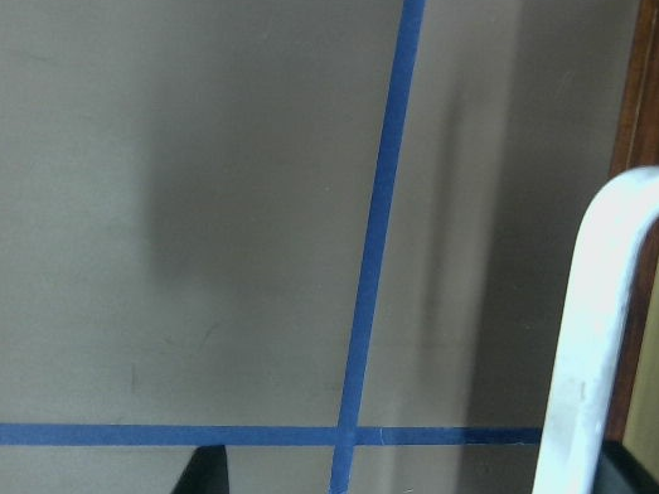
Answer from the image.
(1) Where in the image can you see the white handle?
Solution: (586, 357)
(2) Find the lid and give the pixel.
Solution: no lid in this image
